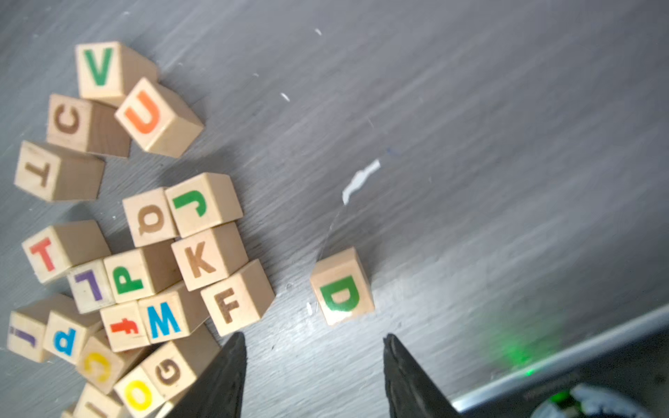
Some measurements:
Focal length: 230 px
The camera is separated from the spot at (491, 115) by 5.4 in.
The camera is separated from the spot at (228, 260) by 5.6 in.
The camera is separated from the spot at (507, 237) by 5.6 in.
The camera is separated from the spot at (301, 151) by 6.1 in.
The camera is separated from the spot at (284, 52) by 5.9 in.
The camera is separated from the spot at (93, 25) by 6.5 in.
